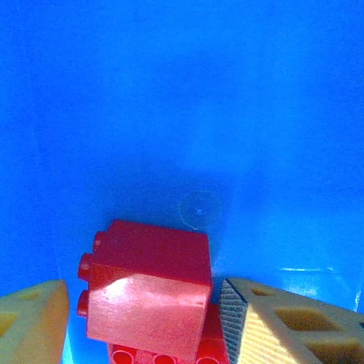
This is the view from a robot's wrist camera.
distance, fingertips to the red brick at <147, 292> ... 0.4 cm
